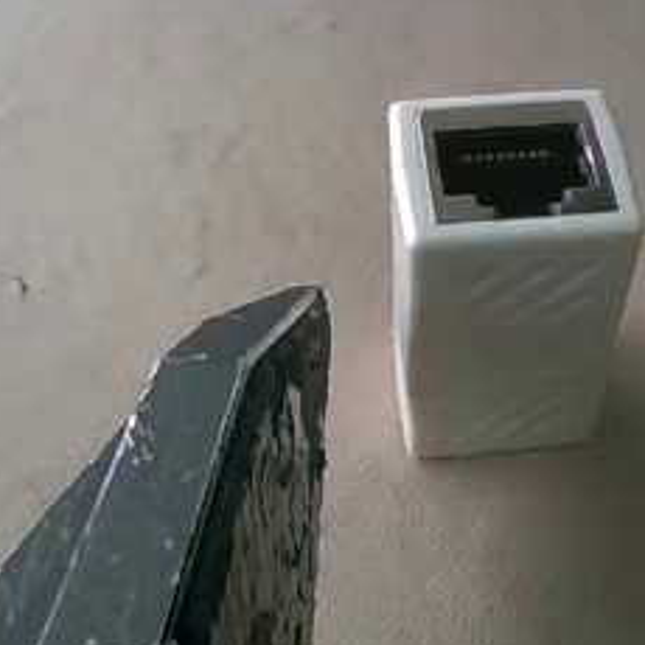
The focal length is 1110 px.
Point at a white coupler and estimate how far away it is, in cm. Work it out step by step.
Pixel: (514, 270)
Edges: (392, 277), (631, 271)
Apparent size = √((631 - 392)² + (277 - 271)²) = 239 px
True size ≈ 2.1 cm
Distance from the camera = focal length · true size / apparent size = 1110 · 2.1 / 239 = 9.8 cm
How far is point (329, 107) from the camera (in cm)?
15.0
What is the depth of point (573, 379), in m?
0.11
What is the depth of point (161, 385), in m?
0.08
